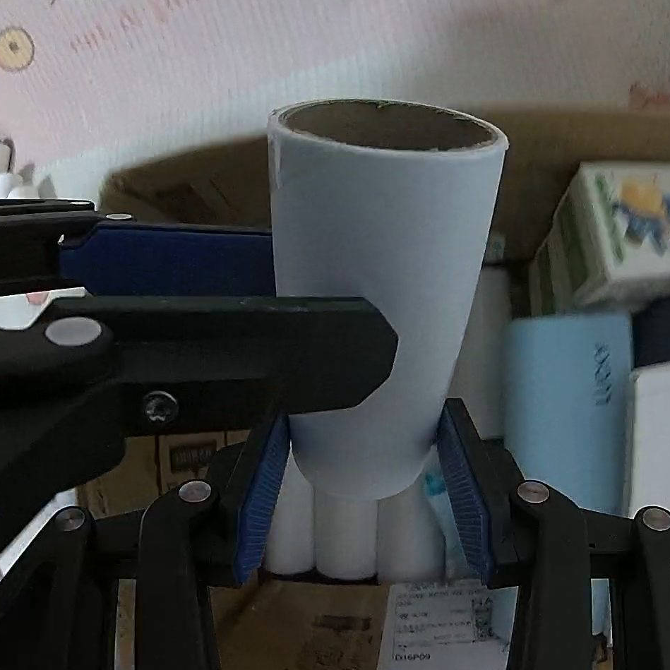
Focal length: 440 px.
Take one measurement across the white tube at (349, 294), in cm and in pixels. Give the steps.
True size ≈ 4.0 cm
Edge pixels: (276, 279), (466, 318)
Apparent size = sqrt((466 - 276)^2 + (318 - 279)^2) = 194 px
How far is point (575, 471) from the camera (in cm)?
14.6
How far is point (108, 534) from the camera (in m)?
0.06
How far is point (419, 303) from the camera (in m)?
0.08
